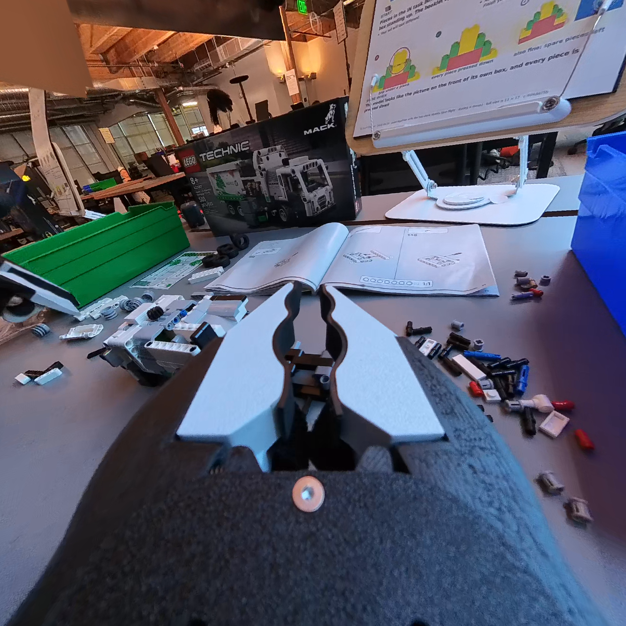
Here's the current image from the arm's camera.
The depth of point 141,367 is 9 inches.
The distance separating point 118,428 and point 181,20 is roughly 243 inches.
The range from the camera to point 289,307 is 5 inches.
